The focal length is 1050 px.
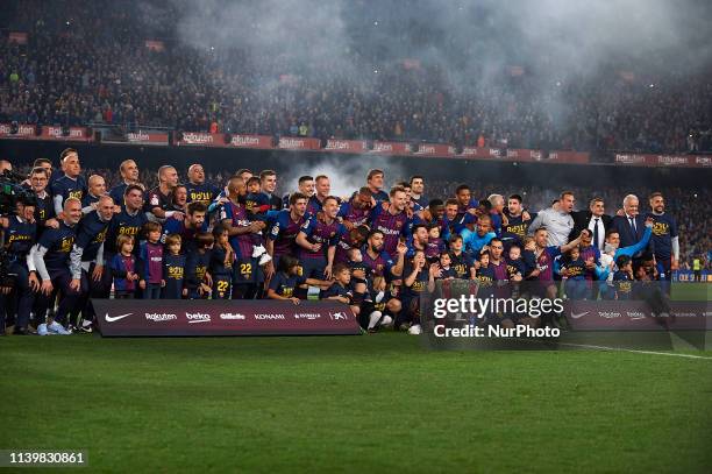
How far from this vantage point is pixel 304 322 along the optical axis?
13.0 metres

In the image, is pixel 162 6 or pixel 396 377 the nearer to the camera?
pixel 396 377

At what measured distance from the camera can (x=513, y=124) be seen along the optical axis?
156 ft

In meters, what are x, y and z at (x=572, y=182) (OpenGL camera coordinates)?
(9.97, 2.51, -48.06)

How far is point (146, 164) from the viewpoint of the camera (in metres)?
41.2

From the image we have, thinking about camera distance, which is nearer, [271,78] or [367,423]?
[367,423]

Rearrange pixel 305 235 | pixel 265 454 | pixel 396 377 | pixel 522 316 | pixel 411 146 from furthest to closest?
pixel 411 146, pixel 305 235, pixel 522 316, pixel 396 377, pixel 265 454

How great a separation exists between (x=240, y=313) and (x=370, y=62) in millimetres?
36389

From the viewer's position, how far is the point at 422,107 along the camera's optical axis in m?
45.8

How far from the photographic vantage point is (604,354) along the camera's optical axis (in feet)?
38.3

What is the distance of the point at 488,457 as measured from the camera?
19.6ft

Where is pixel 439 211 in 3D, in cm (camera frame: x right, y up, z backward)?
(122, 38, -1535)

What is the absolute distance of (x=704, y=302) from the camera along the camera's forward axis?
13.8 metres

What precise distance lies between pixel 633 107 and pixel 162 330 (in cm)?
4028

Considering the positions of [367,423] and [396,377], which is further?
[396,377]

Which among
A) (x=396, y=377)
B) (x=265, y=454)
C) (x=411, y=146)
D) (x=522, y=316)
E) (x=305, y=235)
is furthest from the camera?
(x=411, y=146)

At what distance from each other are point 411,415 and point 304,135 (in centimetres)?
3549

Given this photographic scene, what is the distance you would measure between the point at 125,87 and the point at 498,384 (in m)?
33.5

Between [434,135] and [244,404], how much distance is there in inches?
1485

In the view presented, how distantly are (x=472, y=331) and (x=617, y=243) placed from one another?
457 cm

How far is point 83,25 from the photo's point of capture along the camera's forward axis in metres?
43.0

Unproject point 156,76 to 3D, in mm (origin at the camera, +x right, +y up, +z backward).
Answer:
(-7875, 6337, -41281)

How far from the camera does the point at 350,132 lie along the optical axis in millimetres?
43469
